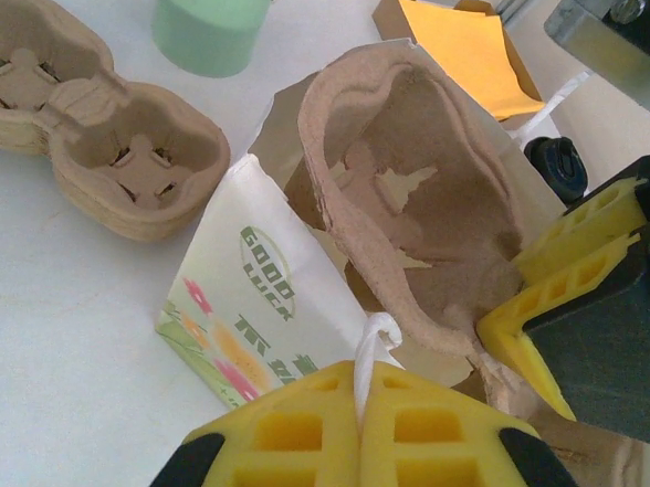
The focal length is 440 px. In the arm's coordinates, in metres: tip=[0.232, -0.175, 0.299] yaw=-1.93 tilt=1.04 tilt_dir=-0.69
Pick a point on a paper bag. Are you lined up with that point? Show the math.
Paper bag: at (249, 292)
Spot straight below the gripper: (177, 439)
Error right in the image ≈ -0.009 m (as if seen from straight overhead; perspective puts the point's pixel right of the landing spot)
Error up in the image ≈ 0.046 m
Image right, in the arm's axes = (cos(yaw), sin(yaw)) = (cos(-1.93), sin(-1.93)) = (-0.352, -0.936)
Image up, in the arm's axes = (-sin(yaw), cos(yaw)) = (0.936, -0.352)
Move = error right × image right + error up × image up = -0.009 × (-0.352, -0.936) + 0.046 × (0.936, -0.352) = (0.046, -0.008) m
New position = tip + move = (0.232, -0.175) + (0.046, -0.008) = (0.278, -0.183) m
Length of the move = √(0.046² + (-0.008)²) = 0.047 m
Lined up (within 0.02 m)? 0.047 ≥ 0.02, so no
